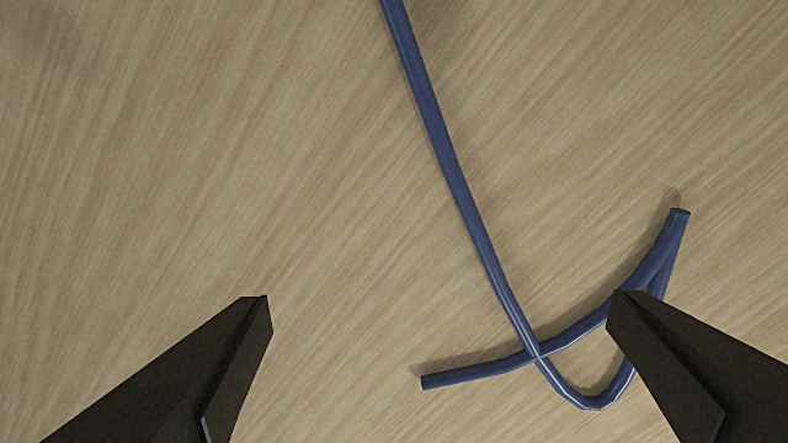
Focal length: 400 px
For the fingers to line up with the surface at x=383, y=155, the hand should shift 1.5 cm left.
The up/down offset of the surface at x=619, y=28 from the tool axis, in the end effector's frame, is 6.9 cm up.
From the fingertips, the distance to the surface at x=453, y=331 comes to 6.5 cm.
